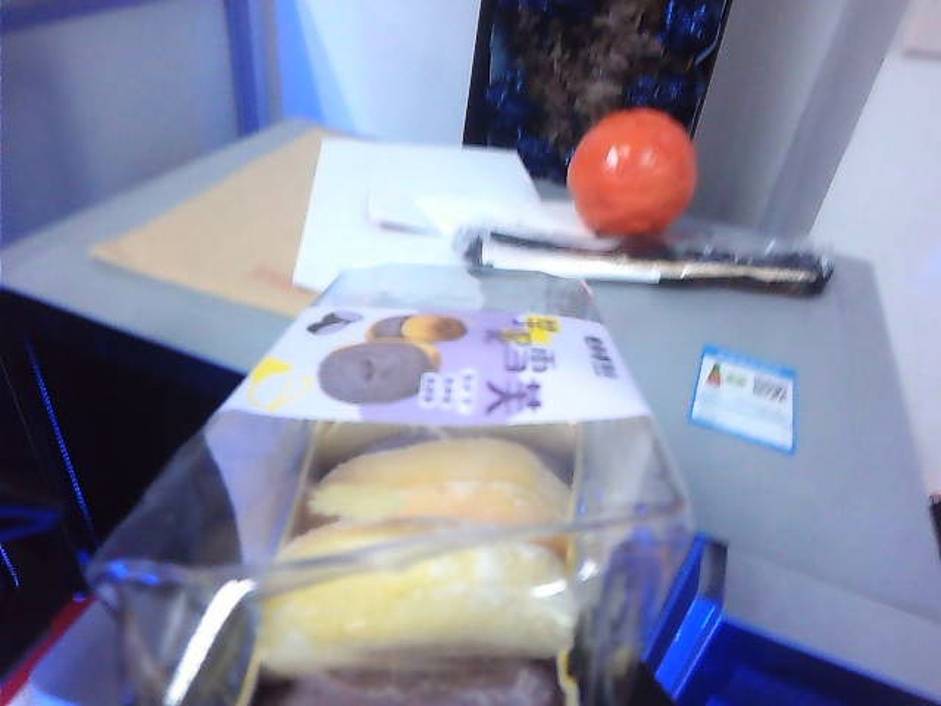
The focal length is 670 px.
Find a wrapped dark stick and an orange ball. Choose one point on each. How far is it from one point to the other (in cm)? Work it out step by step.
Wrapped dark stick: pixel (649, 264), depth: about 38.4 cm
Orange ball: pixel (632, 169), depth: about 38.6 cm
Offset across the image: about 5.5 cm
Depth offset = 38.6 - 38.4 = 0.2 cm
Straight-line distance = sqrt(offset across the image^2 + depth offset^2) = sqrt(5.5^2 + 0.2^2) = 5.5 cm
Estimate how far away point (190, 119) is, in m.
0.696
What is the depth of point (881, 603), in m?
0.228
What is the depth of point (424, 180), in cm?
46.1
